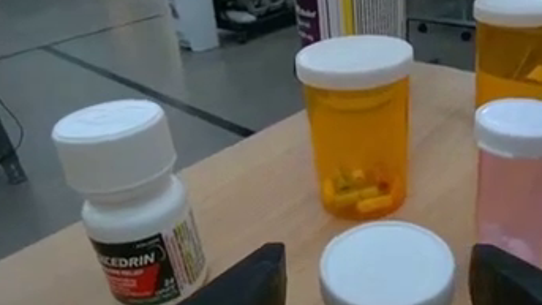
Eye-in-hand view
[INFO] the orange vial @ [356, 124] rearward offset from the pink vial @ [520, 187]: 5.0 centimetres
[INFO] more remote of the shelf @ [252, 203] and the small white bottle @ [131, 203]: The shelf
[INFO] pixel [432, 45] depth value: 332.4 centimetres
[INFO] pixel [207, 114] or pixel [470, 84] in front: Pixel [470, 84]
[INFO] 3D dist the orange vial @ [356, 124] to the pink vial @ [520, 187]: 6.8 centimetres
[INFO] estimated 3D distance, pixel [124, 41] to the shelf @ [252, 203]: 433.2 centimetres
